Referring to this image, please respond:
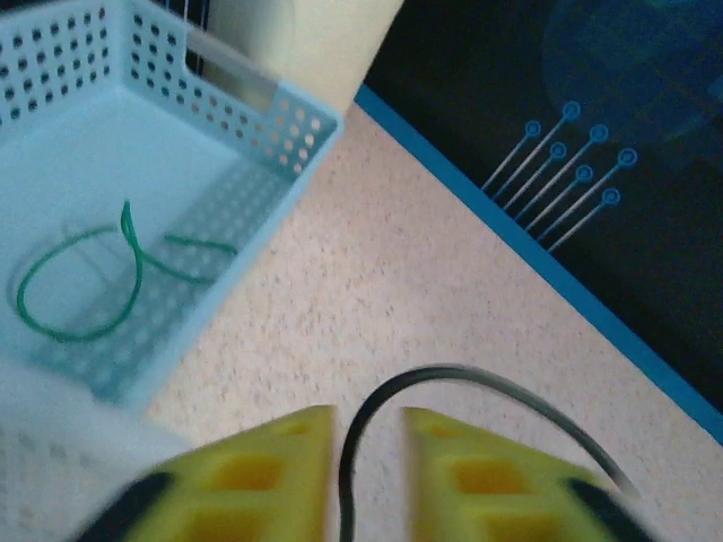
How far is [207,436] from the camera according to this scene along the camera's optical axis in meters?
0.256

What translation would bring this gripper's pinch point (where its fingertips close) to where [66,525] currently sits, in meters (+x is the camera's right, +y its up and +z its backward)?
(-0.125, -0.073, -0.090)

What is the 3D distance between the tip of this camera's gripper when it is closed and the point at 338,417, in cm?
21.2

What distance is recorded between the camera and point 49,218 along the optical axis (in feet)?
0.954

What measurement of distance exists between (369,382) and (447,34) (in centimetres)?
40.4

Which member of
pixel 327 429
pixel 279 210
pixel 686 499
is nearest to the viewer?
pixel 327 429

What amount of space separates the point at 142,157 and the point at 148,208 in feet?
0.182

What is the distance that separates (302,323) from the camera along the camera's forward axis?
327mm

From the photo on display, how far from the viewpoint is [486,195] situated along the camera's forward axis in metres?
0.547

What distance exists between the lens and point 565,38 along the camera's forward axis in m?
0.427

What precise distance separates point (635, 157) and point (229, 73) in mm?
390

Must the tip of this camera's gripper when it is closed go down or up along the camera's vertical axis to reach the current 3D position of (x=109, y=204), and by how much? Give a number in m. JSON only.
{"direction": "up", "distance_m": 0.082}

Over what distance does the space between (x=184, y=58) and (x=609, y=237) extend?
17.97 inches

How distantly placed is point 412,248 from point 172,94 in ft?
0.840

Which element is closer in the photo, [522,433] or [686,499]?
[522,433]

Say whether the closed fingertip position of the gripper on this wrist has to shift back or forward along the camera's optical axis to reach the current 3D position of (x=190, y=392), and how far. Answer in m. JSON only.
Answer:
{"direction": "forward", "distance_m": 0.173}

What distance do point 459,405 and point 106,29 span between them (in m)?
0.405

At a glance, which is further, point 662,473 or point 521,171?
point 521,171

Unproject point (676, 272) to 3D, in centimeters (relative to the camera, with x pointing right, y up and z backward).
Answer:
(32.7, -0.2, -45.1)

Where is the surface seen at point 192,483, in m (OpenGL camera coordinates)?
(-0.024, -0.030, -0.062)

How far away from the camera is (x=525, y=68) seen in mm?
461

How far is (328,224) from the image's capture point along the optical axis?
39.8 cm

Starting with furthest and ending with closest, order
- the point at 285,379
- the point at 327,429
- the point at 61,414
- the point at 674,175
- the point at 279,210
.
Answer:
the point at 674,175 > the point at 285,379 > the point at 279,210 > the point at 61,414 > the point at 327,429

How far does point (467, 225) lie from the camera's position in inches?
19.02

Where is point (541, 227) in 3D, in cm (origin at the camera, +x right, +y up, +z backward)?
(21.6, 5.1, -52.4)

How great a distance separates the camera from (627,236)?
46.7cm

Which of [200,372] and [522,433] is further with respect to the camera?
[522,433]
